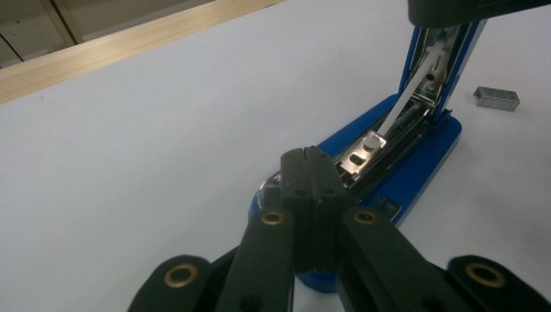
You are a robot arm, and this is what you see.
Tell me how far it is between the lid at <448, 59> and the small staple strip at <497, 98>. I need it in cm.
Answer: 9.1 centimeters
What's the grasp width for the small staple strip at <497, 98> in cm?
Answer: 1.5 centimeters
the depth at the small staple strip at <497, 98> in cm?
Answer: 19.0 centimeters
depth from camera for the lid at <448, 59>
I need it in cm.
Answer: 13.0 centimeters
